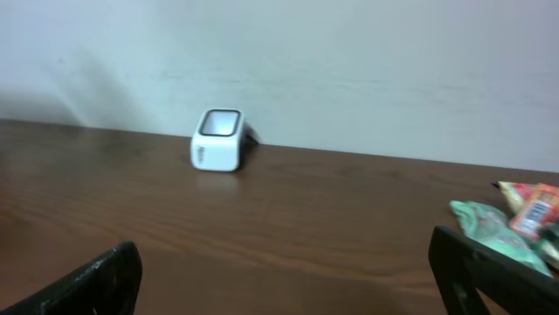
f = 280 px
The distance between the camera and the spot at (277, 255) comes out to 35 centimetres.
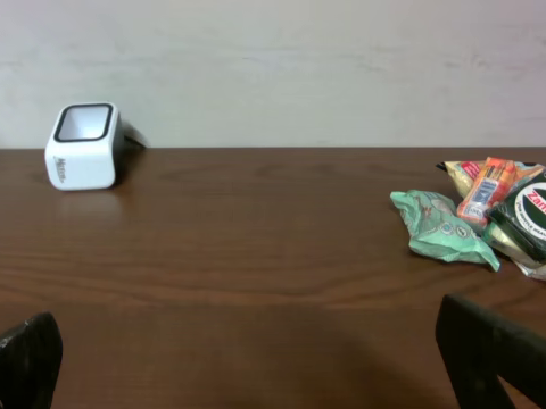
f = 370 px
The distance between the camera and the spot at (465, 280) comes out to 36 centimetres.
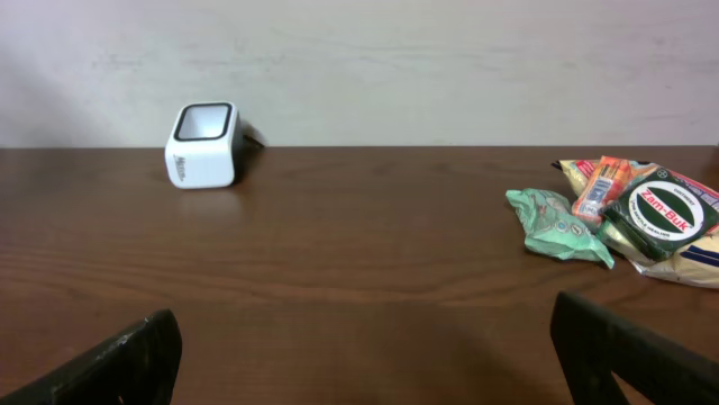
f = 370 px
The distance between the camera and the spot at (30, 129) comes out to 63 centimetres.
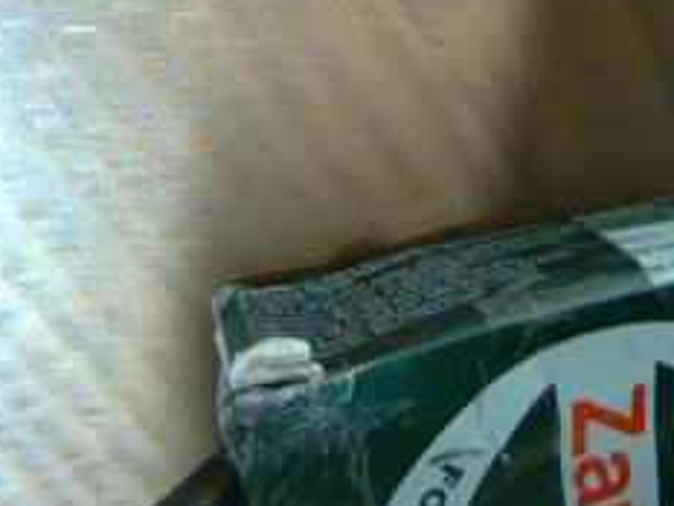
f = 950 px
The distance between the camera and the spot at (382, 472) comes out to 8 centimetres.
